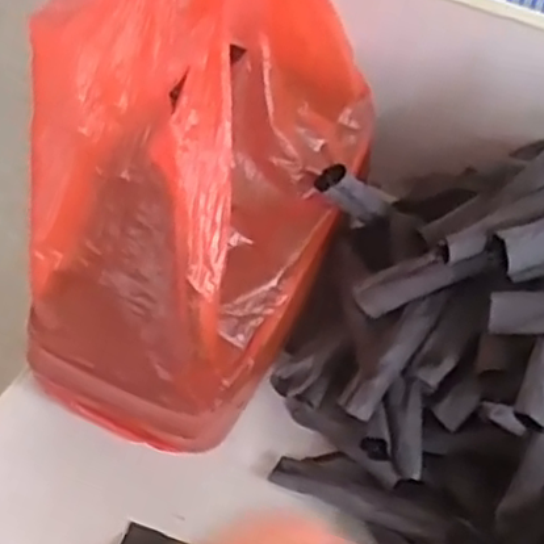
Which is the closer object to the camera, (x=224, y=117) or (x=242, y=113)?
(x=224, y=117)

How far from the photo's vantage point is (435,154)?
35.65 inches

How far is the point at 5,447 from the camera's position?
2.355 feet

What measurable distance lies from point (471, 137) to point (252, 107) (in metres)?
0.272

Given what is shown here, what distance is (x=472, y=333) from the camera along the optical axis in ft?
2.277

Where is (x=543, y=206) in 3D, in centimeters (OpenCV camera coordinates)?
(20.7, -4.9, 67.4)

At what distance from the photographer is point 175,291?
0.623 metres

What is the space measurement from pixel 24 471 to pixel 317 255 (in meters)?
0.320

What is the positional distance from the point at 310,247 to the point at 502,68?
26.6 centimetres

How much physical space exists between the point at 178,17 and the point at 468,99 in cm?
37.7

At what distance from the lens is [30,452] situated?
2.354 feet

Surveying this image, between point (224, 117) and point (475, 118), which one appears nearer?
point (224, 117)

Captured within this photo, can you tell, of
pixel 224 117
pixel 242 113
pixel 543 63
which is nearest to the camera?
pixel 224 117

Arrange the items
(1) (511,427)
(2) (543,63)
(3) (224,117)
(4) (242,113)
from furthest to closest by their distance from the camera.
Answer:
(2) (543,63) > (4) (242,113) > (1) (511,427) > (3) (224,117)

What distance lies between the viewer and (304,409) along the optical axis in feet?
2.518

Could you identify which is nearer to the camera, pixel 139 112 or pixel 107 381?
pixel 139 112

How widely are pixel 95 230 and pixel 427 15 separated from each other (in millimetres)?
415

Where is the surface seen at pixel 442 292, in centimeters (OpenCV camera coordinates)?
(14.0, 1.8, 71.1)

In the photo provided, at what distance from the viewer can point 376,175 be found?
95.0 cm

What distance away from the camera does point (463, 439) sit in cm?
71.4

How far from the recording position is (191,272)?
60.1 cm

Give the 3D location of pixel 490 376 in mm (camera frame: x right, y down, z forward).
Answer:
(172, 83, 678)

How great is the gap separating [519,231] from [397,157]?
0.964 feet
